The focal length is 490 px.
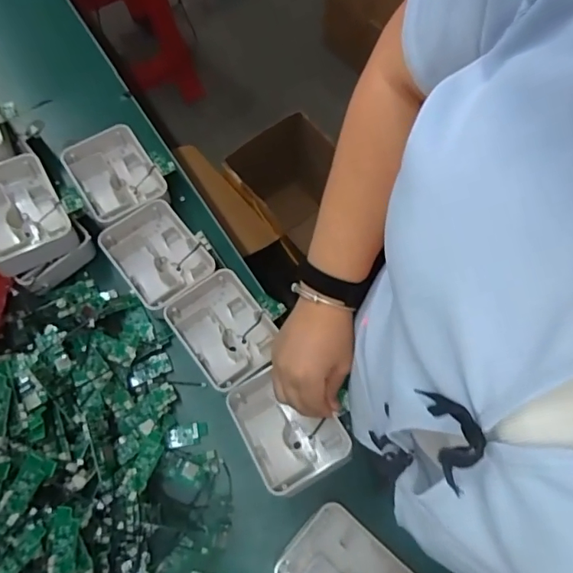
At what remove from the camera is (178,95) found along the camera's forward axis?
154.4 cm

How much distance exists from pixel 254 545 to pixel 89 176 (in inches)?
20.00

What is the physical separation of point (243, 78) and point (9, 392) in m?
1.422

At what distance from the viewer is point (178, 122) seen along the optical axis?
155.3 cm

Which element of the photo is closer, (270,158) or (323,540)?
(323,540)

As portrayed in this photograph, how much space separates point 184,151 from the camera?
116.8 cm

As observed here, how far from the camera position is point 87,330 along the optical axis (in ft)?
1.859

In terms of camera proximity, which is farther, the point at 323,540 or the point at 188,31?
the point at 188,31

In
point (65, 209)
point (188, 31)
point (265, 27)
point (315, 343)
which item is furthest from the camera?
point (265, 27)

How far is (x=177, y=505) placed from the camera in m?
0.540

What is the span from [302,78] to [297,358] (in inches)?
56.95

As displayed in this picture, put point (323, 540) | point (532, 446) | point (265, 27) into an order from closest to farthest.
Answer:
point (532, 446) → point (323, 540) → point (265, 27)

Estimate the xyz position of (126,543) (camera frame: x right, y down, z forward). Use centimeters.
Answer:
(-16.4, 26.3, 50.1)

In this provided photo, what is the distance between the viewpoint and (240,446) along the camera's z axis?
1.837ft

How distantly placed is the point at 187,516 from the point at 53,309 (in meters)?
0.284

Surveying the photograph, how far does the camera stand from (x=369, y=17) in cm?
140.7

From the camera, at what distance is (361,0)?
136.6cm

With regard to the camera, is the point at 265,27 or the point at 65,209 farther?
the point at 265,27

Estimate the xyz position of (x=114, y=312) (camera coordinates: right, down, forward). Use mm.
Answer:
(-209, 32, 600)

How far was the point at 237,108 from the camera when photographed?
65.09 inches

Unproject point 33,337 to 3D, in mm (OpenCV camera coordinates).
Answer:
(-299, 61, 582)

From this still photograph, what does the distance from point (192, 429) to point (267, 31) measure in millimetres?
1495

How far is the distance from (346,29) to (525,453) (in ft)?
4.956
